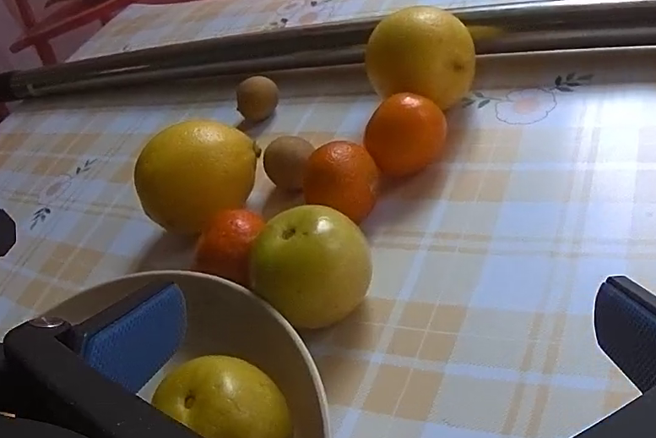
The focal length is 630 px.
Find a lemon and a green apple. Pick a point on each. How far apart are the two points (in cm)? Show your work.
Lemon: at (197, 167), depth ≈ 28.7 cm
Green apple: at (309, 259), depth ≈ 22.4 cm
Offset across the image ≈ 6.8 cm
Depth offset = 28.7 - 22.4 = 6.3 cm
Distance = sqrt(offset across the image^2 + depth offset^2) = sqrt(6.8^2 + 6.3^2) = 9.3 cm
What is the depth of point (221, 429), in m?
0.165
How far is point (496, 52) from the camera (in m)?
0.349
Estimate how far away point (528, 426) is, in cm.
18.4
